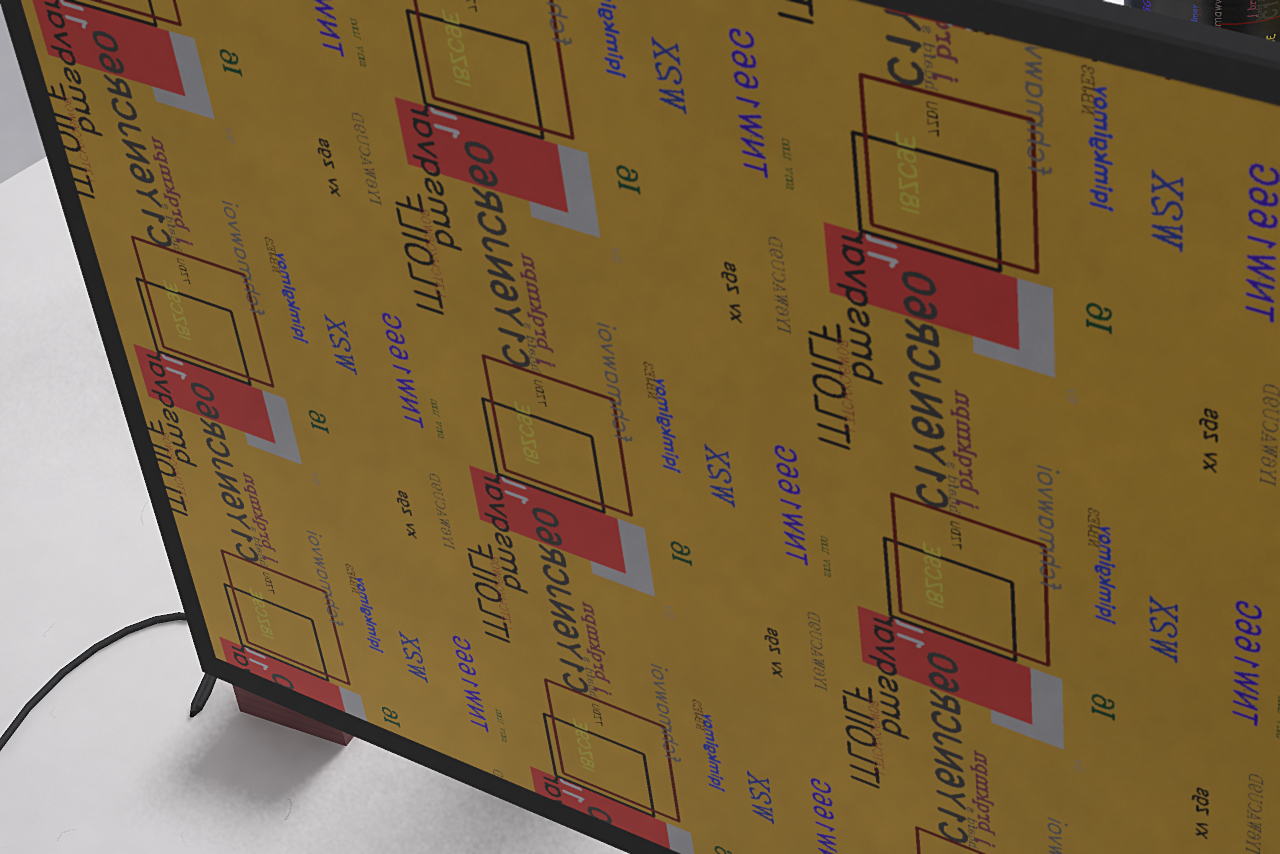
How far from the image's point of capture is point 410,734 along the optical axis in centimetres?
85.8

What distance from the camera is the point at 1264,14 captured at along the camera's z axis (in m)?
1.205

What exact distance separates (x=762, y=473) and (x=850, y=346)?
0.057 metres

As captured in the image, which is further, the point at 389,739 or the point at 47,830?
the point at 47,830

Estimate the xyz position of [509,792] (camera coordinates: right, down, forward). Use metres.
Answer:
(-0.038, 0.107, 0.848)

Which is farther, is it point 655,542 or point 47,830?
point 47,830

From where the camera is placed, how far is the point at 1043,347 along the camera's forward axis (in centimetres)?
61.1

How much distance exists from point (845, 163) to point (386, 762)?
498 millimetres

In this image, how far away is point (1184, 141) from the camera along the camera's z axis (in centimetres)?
55.5

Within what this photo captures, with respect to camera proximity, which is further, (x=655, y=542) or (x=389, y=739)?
(x=389, y=739)

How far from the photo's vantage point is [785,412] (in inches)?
26.41

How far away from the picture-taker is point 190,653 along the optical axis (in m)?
1.109

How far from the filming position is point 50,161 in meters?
0.778

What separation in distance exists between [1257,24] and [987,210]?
651 millimetres

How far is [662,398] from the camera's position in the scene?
69.3 centimetres

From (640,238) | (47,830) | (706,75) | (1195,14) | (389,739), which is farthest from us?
(1195,14)

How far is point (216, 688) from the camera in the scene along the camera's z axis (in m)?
1.093

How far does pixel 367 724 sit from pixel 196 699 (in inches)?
9.14

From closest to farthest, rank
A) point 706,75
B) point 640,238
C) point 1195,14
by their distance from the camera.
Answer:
point 706,75 < point 640,238 < point 1195,14

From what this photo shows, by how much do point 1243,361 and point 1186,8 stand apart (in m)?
0.657

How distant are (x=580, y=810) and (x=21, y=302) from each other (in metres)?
0.553

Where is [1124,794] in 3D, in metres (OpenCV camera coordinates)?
(0.115, 0.087, 0.688)

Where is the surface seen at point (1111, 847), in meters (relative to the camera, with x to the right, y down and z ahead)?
(0.115, 0.102, 0.703)
